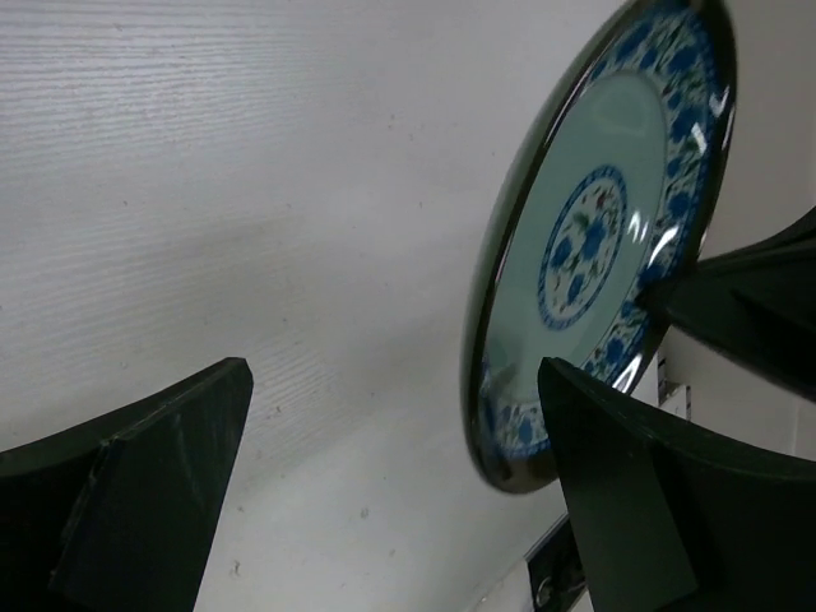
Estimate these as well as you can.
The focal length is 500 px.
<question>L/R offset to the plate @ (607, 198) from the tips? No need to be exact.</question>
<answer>Just about 3 inches to the right.</answer>
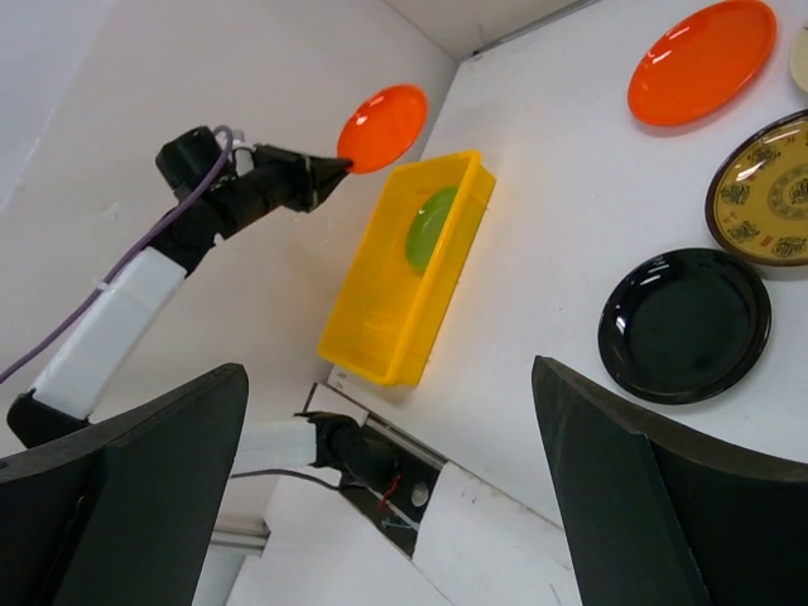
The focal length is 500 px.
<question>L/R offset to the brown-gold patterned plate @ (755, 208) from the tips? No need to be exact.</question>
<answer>Just about 13 inches to the right.</answer>
